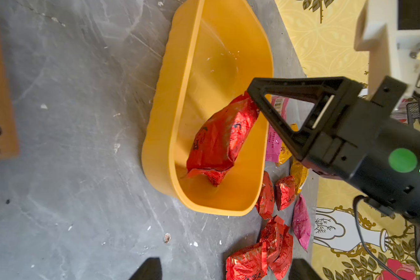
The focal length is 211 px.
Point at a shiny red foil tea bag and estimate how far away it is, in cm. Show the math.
Position in the image: (222, 138)
Edge pixels: (202, 174), (243, 94)
Size in the image = √((243 - 202)² + (174 - 94)²) = 90 px
Actual size ≈ 8.8 cm
Distance from the camera = focal length × actual size / size in the image = 211 × 8.8 / 90 = 20.6 cm
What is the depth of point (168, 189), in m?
0.192
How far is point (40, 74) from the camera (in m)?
0.157
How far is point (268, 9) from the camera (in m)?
0.476
